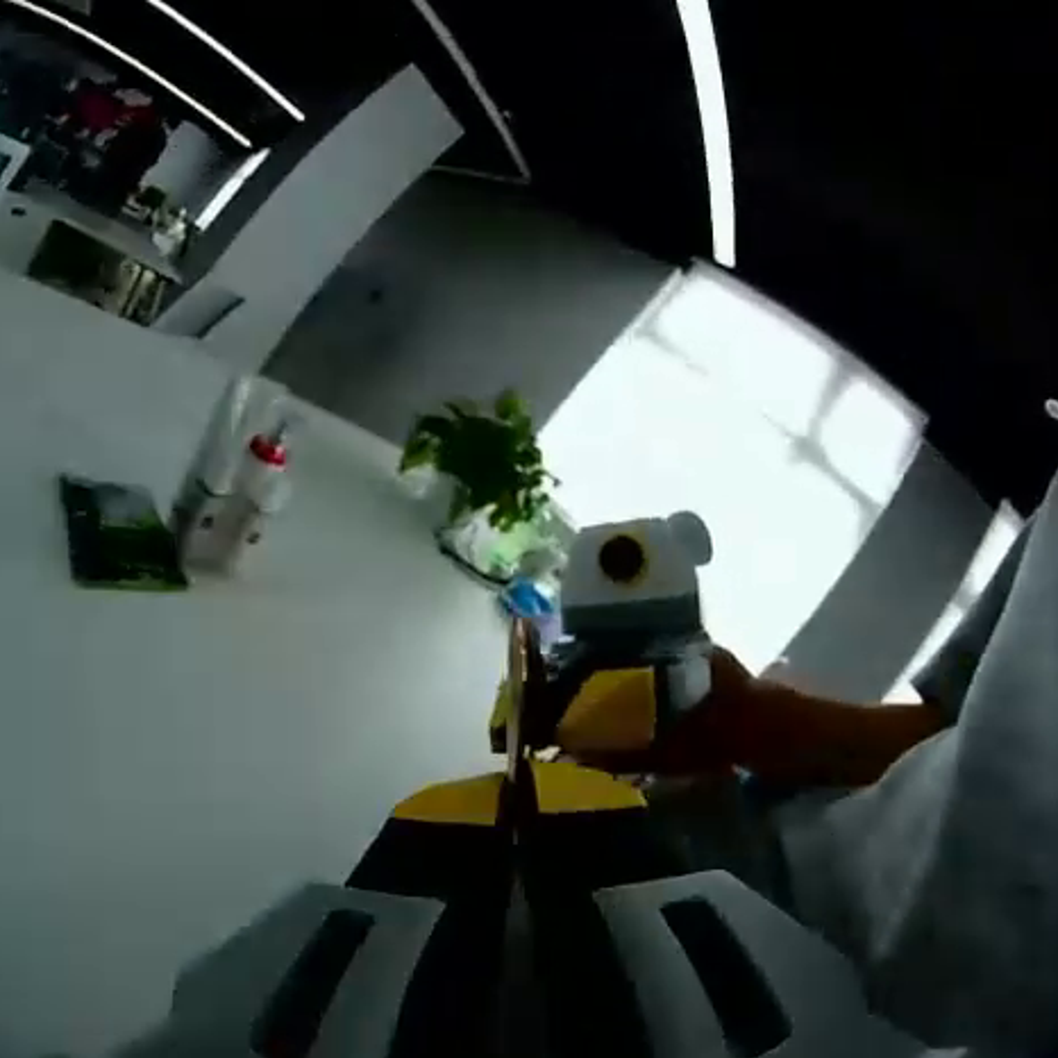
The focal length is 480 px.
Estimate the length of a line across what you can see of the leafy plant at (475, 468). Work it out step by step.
Physical span ≈ 36.6 cm
Endpoints: (447, 403), (502, 530)
Apparent span = sqrt((502 - 447)^2 + (530 - 403)^2) = 138 px
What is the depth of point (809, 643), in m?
2.104
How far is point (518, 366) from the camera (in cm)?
278.5
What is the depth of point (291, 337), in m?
3.350
